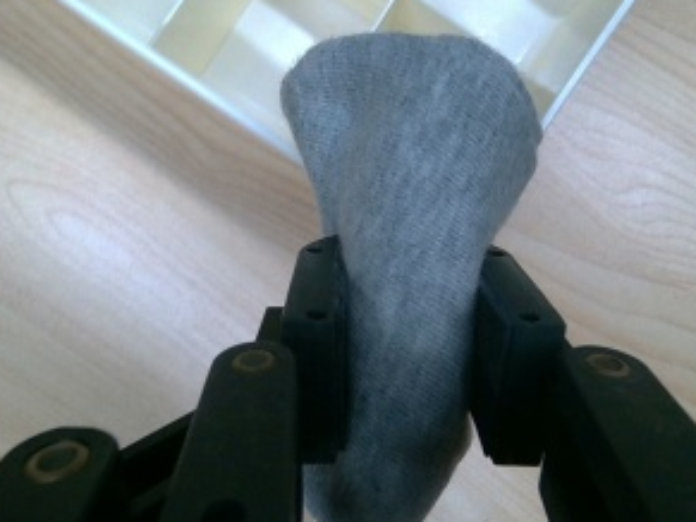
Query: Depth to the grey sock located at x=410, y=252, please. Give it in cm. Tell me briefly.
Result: About 8.2 cm from the camera.
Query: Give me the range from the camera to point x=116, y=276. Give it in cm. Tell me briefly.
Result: The depth is 22.8 cm.
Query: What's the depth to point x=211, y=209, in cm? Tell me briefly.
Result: I'd say 22.4 cm.
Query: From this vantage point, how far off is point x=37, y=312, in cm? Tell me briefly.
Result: Its depth is about 23.0 cm.
